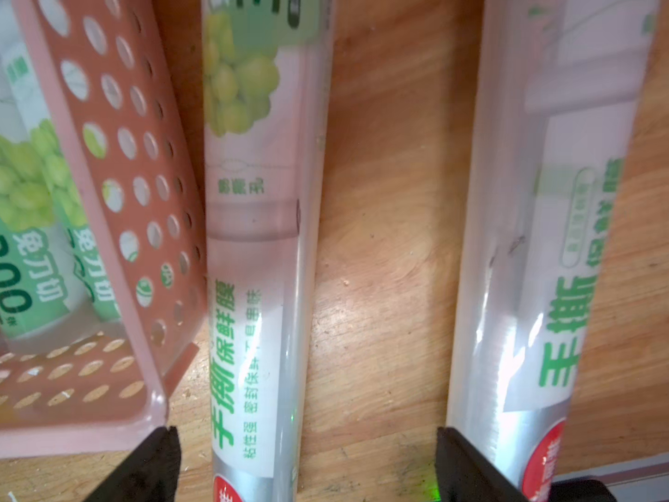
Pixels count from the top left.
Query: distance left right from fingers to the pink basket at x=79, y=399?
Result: 87 mm to the left
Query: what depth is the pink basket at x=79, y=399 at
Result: 115 mm
